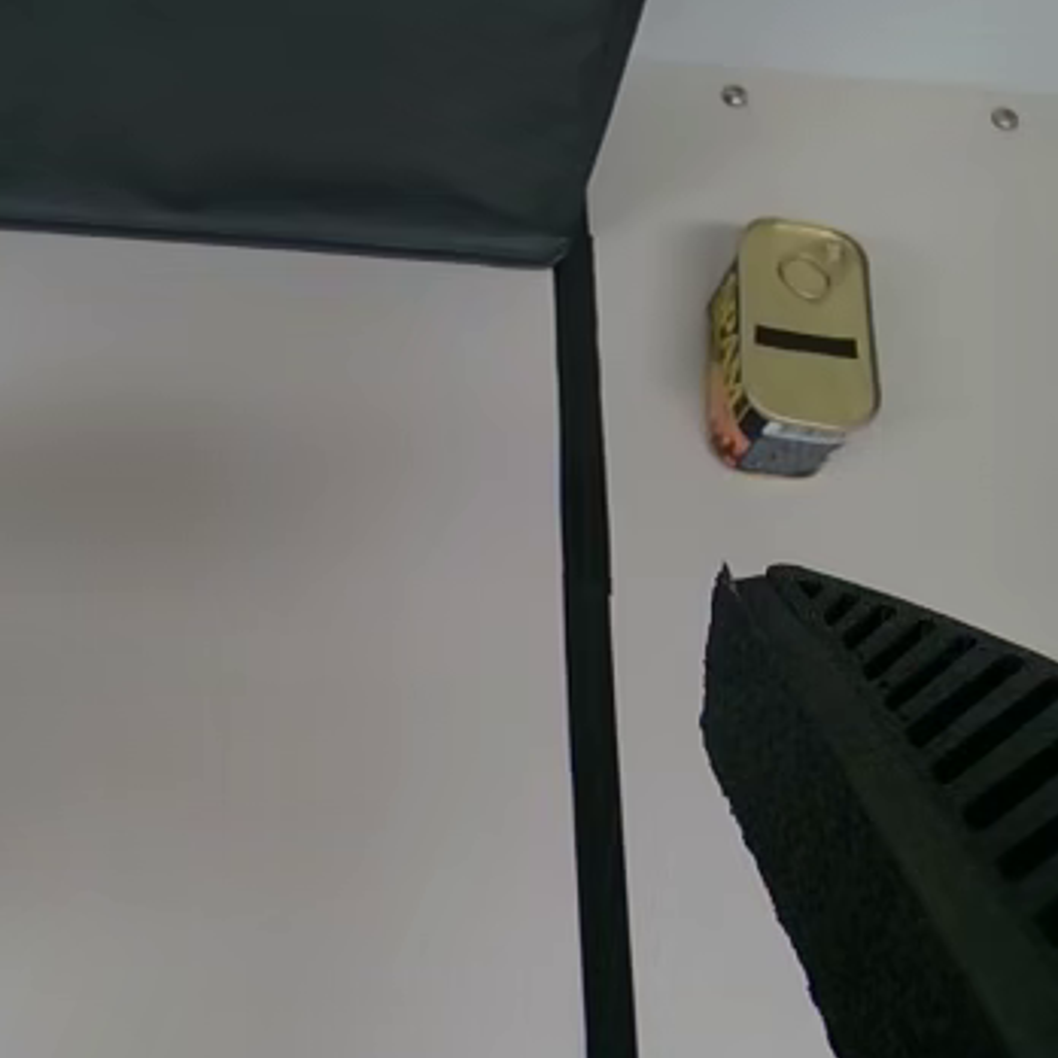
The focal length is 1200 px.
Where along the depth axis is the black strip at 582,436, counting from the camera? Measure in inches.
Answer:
Approx. 19.9 in
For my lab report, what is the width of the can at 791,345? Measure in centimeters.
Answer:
Approx. 6.5 cm
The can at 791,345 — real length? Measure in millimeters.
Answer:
Approx. 108 mm
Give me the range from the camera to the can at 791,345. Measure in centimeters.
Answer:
Approx. 47.8 cm
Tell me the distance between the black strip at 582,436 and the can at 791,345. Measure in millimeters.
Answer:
Approx. 91 mm
